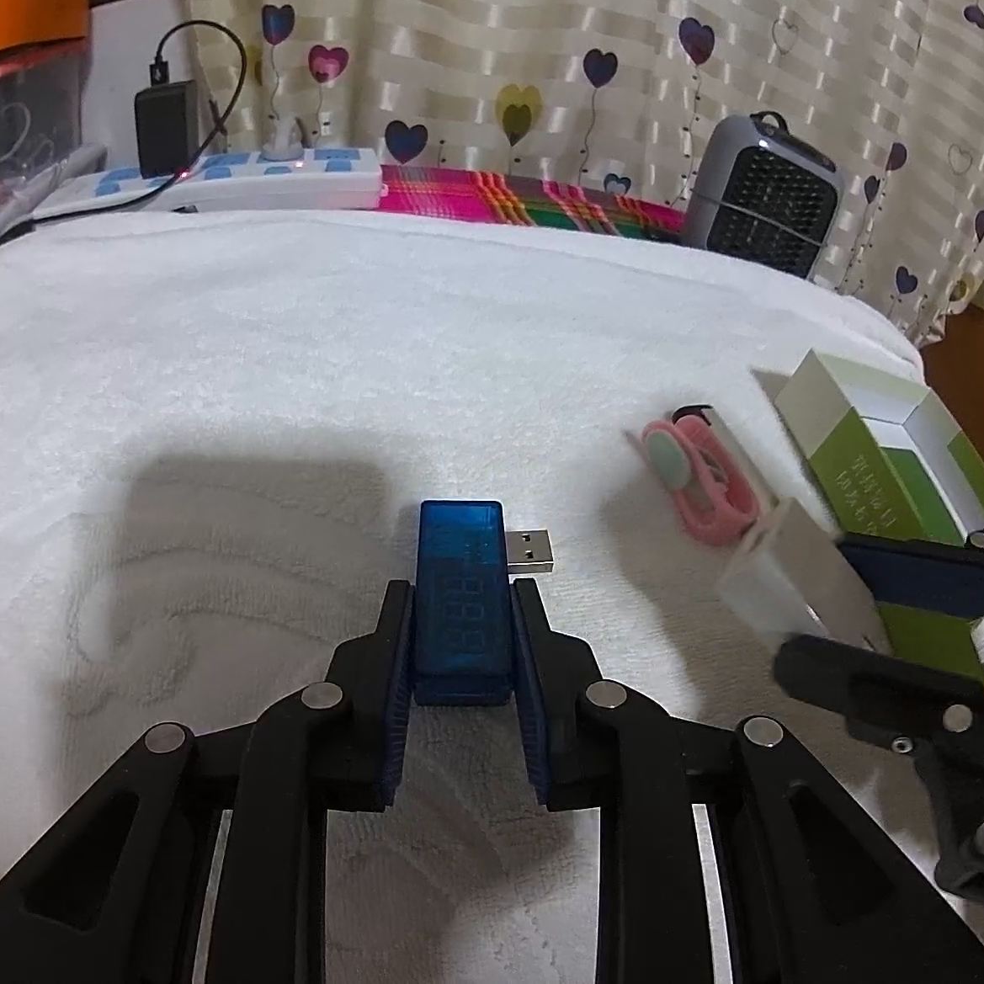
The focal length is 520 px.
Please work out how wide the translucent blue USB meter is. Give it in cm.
2.2 centimetres
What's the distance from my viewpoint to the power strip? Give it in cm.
28.1 centimetres
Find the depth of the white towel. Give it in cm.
16.1 centimetres
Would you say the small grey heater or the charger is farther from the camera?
The small grey heater
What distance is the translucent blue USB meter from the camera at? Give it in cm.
12.1 centimetres
